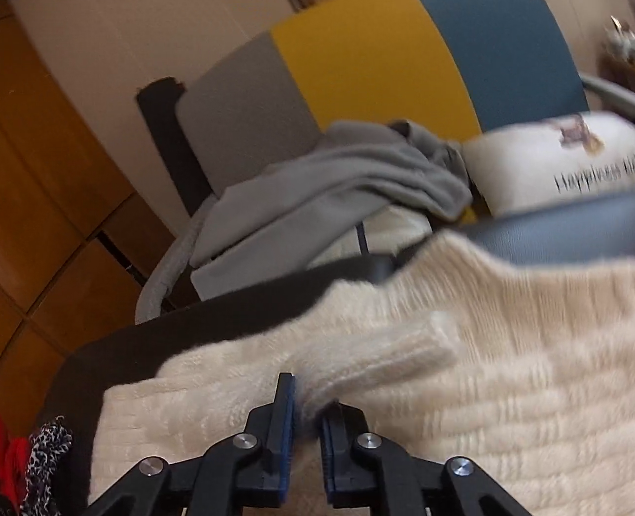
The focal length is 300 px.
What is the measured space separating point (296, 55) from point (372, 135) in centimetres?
30.4

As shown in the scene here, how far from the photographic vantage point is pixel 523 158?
0.44 m

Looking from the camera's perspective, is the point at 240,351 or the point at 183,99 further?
the point at 183,99

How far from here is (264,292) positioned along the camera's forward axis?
31.9 centimetres

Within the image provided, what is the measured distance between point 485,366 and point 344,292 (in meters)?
0.12

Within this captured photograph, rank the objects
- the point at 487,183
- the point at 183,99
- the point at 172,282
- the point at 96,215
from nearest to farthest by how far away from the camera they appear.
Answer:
the point at 487,183
the point at 172,282
the point at 183,99
the point at 96,215

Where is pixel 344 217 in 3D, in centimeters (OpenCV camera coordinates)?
(4.6, -6.9, 51.8)

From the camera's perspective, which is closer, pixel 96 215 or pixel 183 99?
pixel 183 99

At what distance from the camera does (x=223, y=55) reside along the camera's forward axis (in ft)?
2.74

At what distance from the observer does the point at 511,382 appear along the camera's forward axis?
10.4 centimetres

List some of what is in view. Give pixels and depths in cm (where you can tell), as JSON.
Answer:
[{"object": "white cushion", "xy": [568, 158]}, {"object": "grey garment", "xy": [327, 188], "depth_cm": 55.1}, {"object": "black-and-white speckled cloth", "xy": [46, 469]}, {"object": "chair", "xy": [386, 50], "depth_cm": 59.0}]

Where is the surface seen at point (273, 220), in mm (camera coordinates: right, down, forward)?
(-84, -74, 583)

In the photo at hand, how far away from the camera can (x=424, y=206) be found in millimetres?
523

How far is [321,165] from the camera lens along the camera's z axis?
587 mm

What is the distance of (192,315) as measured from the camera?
0.36m

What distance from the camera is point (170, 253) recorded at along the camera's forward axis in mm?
682

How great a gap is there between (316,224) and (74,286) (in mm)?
875

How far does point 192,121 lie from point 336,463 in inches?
37.04
